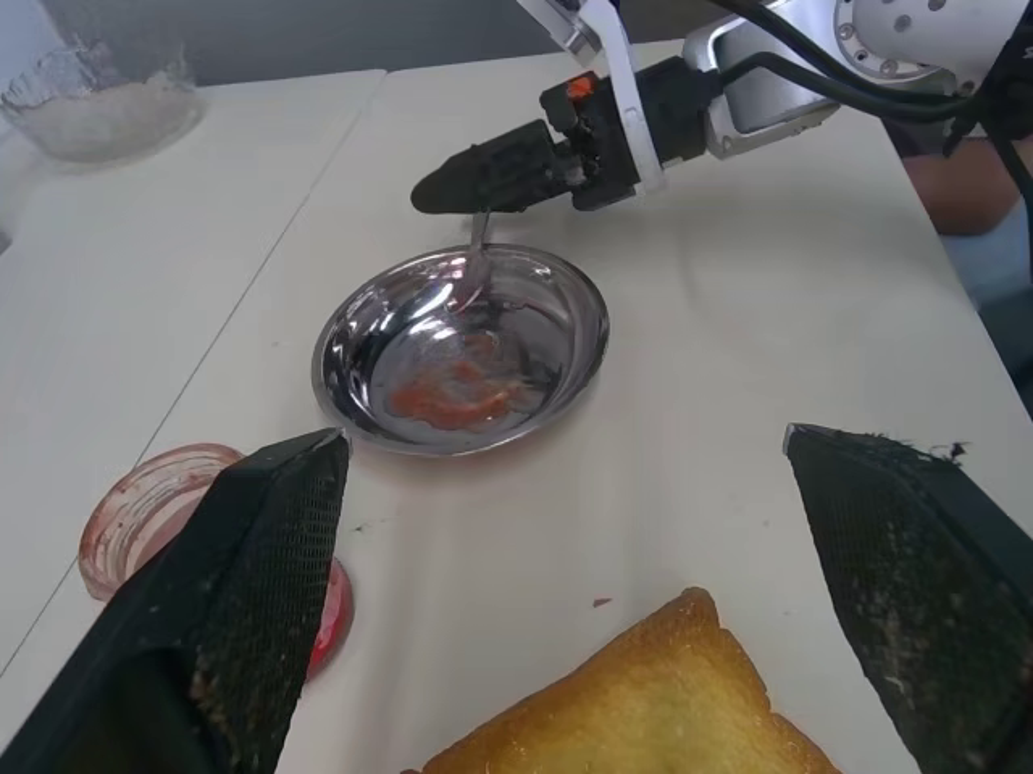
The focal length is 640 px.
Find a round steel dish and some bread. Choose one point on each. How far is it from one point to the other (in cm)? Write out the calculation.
Round steel dish: pixel (417, 378), depth ≈ 31.6 cm
Bread: pixel (669, 700), depth ≈ 18.1 cm
Offset across the image ≈ 13.3 cm
Depth offset = 31.6 - 18.1 = 13.5 cm
Straight-line distance = sqrt(offset across the image^2 + depth offset^2) = sqrt(13.3^2 + 13.5^2) = 19.0 cm
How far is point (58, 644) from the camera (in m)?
0.25
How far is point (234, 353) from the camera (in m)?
0.36
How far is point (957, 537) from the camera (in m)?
0.06
